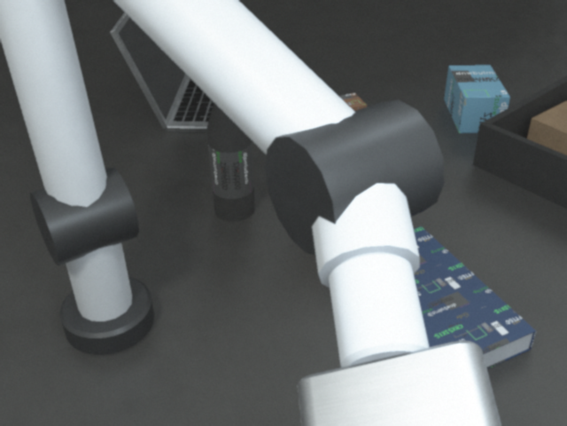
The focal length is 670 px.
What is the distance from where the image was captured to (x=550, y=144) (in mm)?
1076

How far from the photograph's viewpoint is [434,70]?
1.367 meters

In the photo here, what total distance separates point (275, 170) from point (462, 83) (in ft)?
2.667

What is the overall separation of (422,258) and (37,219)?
45.9 centimetres

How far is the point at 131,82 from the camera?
1341 mm

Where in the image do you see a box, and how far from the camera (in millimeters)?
[474, 96], 1119 millimeters

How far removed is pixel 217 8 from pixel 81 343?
1.495 feet

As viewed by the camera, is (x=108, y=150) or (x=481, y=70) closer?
(x=108, y=150)

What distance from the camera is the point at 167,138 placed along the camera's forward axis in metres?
1.156

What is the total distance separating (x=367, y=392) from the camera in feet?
1.154

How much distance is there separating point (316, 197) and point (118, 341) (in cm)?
43.2

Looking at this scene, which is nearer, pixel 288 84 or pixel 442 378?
pixel 442 378

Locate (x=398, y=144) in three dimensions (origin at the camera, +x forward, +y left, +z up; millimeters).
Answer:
(409, -71, 42)

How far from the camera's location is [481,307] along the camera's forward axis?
768mm

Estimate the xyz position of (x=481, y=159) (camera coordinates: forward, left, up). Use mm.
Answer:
(1055, -314, 85)

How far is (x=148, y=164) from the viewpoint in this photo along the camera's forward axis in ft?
3.573

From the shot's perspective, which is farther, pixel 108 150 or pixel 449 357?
pixel 108 150

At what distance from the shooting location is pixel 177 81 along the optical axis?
50.09 inches
